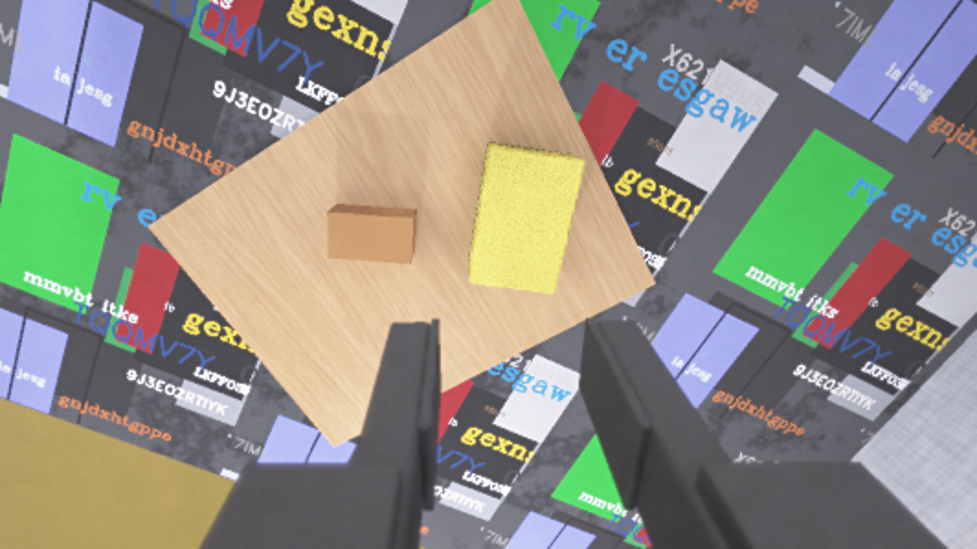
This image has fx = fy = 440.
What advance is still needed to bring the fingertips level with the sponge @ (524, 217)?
245mm
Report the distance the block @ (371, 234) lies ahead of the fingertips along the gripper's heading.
250mm
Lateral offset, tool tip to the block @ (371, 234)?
81mm to the left
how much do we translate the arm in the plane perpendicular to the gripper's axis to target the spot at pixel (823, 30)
265mm to the right; 83mm up
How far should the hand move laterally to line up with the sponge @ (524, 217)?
38mm to the right
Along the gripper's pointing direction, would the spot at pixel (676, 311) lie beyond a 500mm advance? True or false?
False
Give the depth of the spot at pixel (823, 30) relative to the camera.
335mm
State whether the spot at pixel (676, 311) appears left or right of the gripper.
Right
